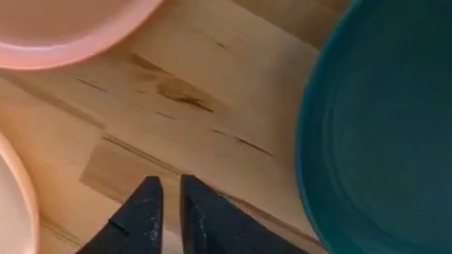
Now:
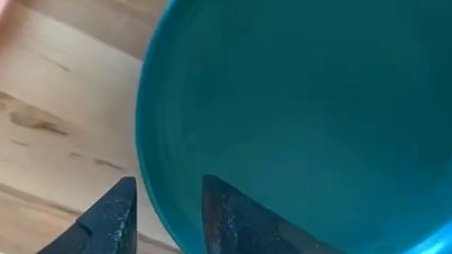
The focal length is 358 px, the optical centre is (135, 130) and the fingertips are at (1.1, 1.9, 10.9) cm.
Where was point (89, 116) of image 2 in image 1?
[239, 95]
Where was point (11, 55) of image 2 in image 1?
[169, 29]
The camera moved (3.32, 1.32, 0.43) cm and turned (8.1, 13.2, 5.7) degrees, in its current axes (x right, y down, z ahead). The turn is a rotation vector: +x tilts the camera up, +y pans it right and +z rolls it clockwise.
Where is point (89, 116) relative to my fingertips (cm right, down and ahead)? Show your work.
In image 1: (239, 95)
Lens distortion: small
Corrected for the turn = (239, 95) rotated by (-8.1, -13.2, -5.7) degrees = (152, 141)
Parallax in x = 152 - 89 = 63 px
Pixels from centre = 152 - 135 = 17 px
Depth = (focal length * move right - pixels from centre * move ahead) / parallax = (358 * 3.32 - 17 * 0.43) / 63 = (1188.56 - 7.31) / 63 = 1181.25 / 63 = 18.8 cm
Right of the camera = (x - centre x) * depth / focal length = (89 - 135) * 18.8 / 358 = -2.4 cm
Down from the camera = (y - centre y) * depth / focal length = (116 - 130) * 18.8 / 358 = -0.7 cm
From the fingertips = (right, down, depth) - fingertips = (-2.4, -0.7, 18.8) - (1.1, 1.9, 10.9) = (-3.5, -2.6, 7.9) cm
Between the fingers? no
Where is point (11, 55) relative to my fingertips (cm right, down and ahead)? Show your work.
In image 1: (169, 29)
Lens distortion: small
Corrected for the turn = (169, 29) rotated by (-8.1, -13.2, -5.7) degrees = (79, 83)
Parallax in x = 79 - 11 = 68 px
Pixels from centre = 79 - 135 = -56 px
Depth = (focal length * move right - pixels from centre * move ahead) / parallax = (358 * 3.32 - (-56) * 0.43) / 68 = (1188.56 - (-24.08)) / 68 = 1212.64 / 68 = 17.8 cm
Right of the camera = (x - centre x) * depth / focal length = (11 - 135) * 17.8 / 358 = -6.2 cm
Down from the camera = (y - centre y) * depth / focal length = (55 - 130) * 17.8 / 358 = -3.7 cm
From the fingertips = (right, down, depth) - fingertips = (-6.2, -3.7, 17.8) - (1.1, 1.9, 10.9) = (-7.3, -5.6, 6.9) cm
Between the fingers? no
